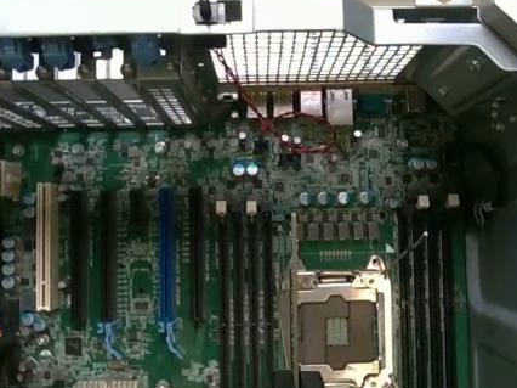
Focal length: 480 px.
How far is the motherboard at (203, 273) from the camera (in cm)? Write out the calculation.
Real span ≈ 32.1 cm
Edges: (3, 286), (463, 257)
Span in pixels = √((463 - 3)² + (286 - 257)²) = 461 px
Distance from the camera = focal length × real span / span in pixels = 480 × 32.1 / 461 = 33.4 cm
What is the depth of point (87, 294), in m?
0.333
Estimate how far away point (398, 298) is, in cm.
33.4
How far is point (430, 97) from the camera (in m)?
0.321
